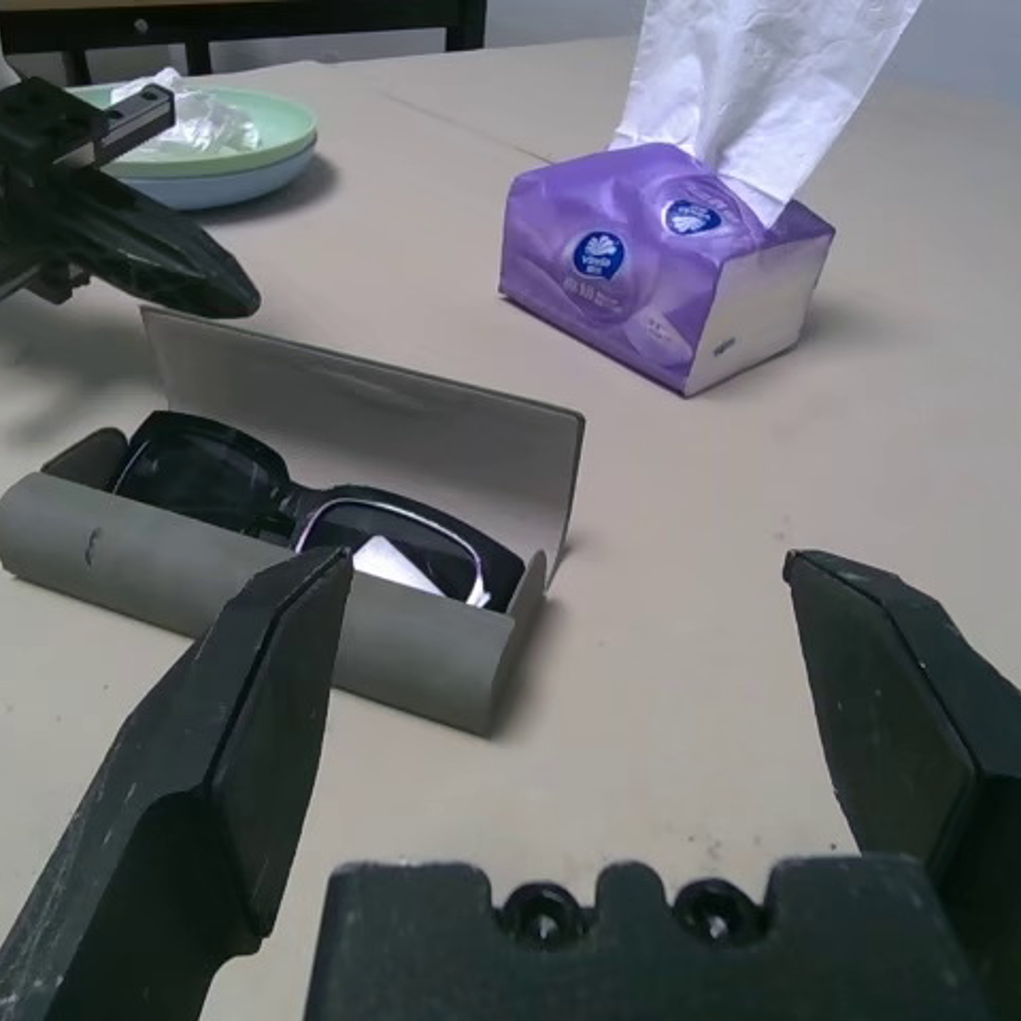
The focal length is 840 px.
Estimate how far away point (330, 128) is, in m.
0.64
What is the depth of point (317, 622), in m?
0.11
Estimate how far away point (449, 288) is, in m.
0.43
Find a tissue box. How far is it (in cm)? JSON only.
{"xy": [630, 249], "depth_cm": 35.8}
